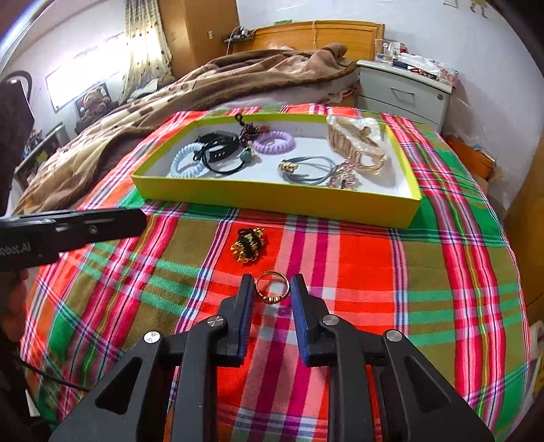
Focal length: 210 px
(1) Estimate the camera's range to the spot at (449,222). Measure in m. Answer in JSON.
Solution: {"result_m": 0.144}
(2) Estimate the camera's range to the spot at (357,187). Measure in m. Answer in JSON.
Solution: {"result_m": 0.183}
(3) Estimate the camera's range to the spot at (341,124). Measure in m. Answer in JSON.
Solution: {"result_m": 0.205}
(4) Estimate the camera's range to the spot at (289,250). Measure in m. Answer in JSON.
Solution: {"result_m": 0.148}
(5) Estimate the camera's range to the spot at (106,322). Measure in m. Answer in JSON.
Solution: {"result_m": 0.117}
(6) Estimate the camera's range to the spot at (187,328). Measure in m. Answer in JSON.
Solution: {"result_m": 0.114}
